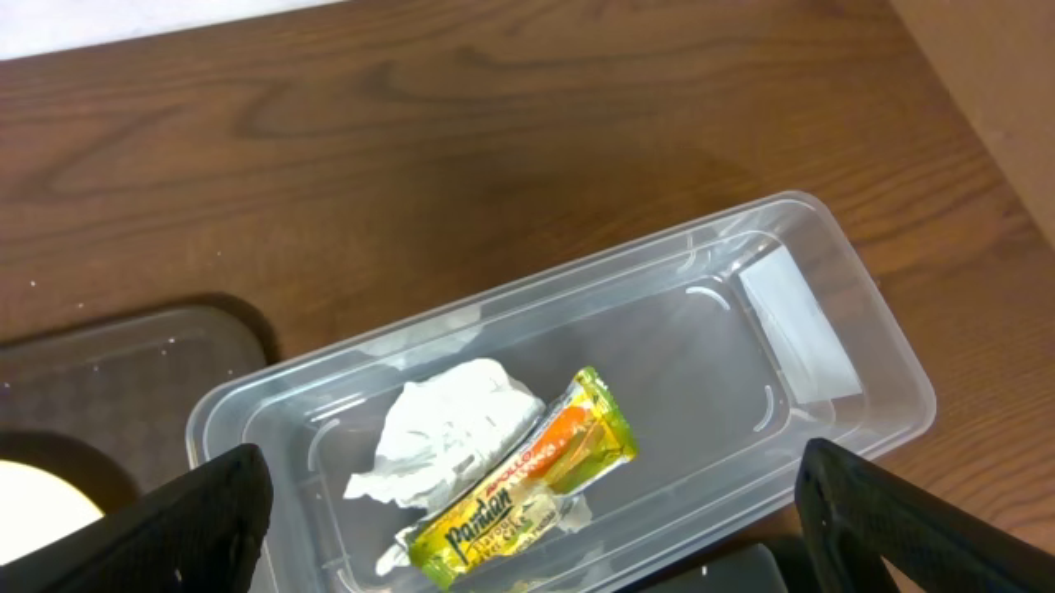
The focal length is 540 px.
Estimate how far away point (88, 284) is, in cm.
32.4
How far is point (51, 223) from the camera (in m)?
0.33
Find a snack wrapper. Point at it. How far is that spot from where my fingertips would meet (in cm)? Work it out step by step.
Where the fingertips would meet: pixel (521, 490), depth ≈ 9.5 cm
Snack wrapper: pixel (581, 443), depth ≈ 28.1 cm
Ahead = object depth − fingertip depth = 28.1 − 9.5 = 18.6 cm
Right of the fingertips ≈ 3.1 cm
Down from the fingertips ≈ 4.4 cm
Distance = √(ahead² + right² + down²) = √(18.6² + 3.1² + 4.4²) = 19.4 cm
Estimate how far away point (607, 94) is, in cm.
40.3
